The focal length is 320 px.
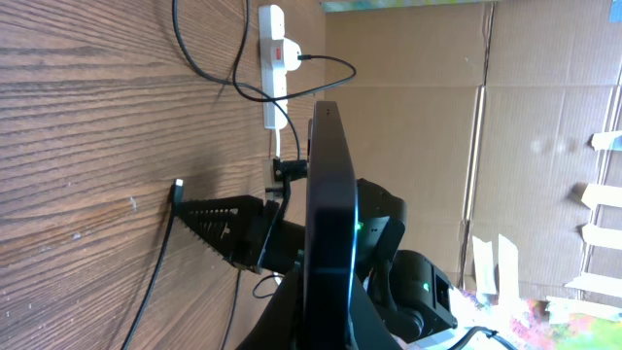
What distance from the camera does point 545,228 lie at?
87.4cm

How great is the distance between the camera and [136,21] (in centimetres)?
29.0

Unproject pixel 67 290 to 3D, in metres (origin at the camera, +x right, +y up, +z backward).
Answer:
(-0.191, -0.090, -0.245)

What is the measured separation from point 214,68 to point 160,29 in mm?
98

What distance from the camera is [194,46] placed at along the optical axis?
1.222 ft

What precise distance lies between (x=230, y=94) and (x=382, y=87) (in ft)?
1.915

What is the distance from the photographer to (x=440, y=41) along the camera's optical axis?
33.77 inches

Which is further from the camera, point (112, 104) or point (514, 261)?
point (514, 261)

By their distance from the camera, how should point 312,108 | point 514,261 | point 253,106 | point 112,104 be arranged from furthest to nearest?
point 514,261
point 312,108
point 253,106
point 112,104

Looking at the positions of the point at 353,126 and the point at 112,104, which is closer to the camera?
the point at 112,104

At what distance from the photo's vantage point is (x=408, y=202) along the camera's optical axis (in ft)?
3.151

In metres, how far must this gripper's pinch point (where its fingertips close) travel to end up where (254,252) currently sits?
0.215

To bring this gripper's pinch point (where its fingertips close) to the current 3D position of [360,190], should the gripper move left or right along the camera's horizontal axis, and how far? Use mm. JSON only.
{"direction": "right", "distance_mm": 47}

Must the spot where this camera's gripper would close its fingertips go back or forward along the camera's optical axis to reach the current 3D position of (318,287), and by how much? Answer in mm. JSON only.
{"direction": "back", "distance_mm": 35}

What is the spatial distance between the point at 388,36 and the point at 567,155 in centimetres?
57.5

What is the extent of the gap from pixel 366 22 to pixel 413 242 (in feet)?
2.194

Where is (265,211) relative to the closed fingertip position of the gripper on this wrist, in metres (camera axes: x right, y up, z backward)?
(-0.045, -0.002, -0.221)

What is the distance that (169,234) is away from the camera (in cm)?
34.5

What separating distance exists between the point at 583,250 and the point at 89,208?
111.8 cm

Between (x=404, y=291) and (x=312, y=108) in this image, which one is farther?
(x=312, y=108)

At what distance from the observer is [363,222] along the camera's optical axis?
0.894 feet

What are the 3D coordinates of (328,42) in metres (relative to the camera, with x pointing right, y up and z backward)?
(0.051, 0.397, -0.939)

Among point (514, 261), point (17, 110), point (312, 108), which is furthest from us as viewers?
point (514, 261)

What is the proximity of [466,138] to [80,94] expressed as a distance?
88.7cm

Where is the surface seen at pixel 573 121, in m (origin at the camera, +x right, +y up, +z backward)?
(0.679, 0.141, -0.810)

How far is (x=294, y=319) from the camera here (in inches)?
2.53

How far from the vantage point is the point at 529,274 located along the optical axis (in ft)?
2.978
